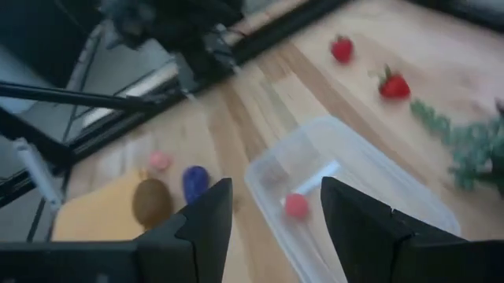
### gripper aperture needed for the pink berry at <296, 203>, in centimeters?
Looks like 2.5 centimeters.

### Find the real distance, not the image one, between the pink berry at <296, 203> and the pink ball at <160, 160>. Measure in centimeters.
That's roughly 24.6 centimeters.

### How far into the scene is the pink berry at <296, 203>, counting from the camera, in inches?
It's 10.8 inches away.

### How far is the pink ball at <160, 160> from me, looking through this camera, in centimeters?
41.5 centimeters from the camera.

